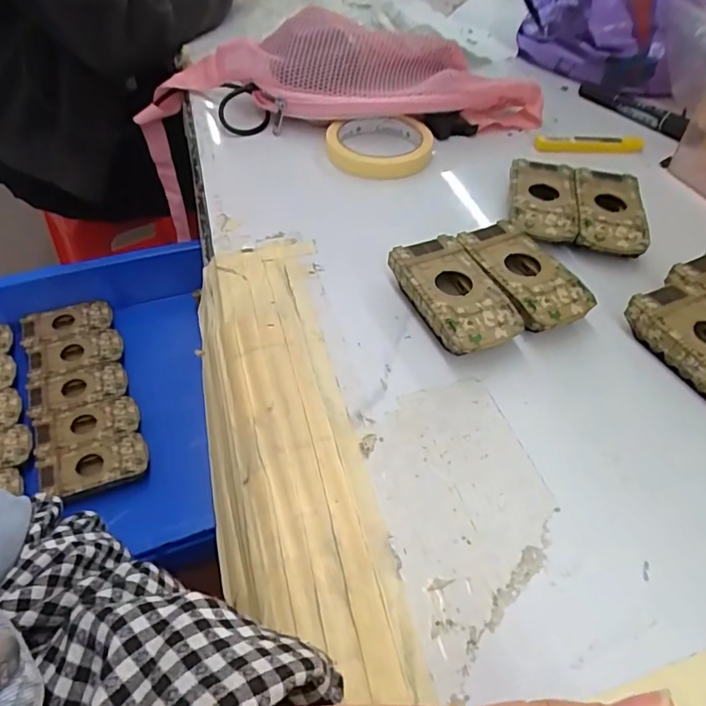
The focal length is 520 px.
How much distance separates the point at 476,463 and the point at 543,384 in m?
0.075

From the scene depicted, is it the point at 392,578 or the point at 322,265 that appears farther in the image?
the point at 322,265

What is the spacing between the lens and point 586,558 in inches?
9.80

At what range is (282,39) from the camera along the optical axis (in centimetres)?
49.2

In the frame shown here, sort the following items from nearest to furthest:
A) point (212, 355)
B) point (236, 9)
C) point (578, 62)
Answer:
1. point (212, 355)
2. point (578, 62)
3. point (236, 9)

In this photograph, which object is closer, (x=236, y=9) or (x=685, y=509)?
(x=685, y=509)

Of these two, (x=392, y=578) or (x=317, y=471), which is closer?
(x=392, y=578)

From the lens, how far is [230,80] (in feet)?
1.744

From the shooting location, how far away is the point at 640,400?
0.314 m

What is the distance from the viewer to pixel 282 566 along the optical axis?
234 millimetres

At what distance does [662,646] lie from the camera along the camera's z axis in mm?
225

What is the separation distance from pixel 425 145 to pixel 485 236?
0.148m

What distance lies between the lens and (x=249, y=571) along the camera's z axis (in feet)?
0.781

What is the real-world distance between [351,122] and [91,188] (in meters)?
0.477

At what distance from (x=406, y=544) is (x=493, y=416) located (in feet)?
0.309

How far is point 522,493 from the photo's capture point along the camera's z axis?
0.269 m

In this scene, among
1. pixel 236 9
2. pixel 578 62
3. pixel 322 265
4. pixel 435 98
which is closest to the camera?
pixel 322 265

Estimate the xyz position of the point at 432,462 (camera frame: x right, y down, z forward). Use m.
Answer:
(0.043, 0.059, 0.280)

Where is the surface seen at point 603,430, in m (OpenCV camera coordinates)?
(0.144, 0.045, 0.300)

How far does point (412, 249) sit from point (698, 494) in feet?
0.720

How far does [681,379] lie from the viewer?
0.322 meters

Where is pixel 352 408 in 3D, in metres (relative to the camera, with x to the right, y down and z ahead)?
(0.000, 0.032, 0.301)

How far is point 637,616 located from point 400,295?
224 mm
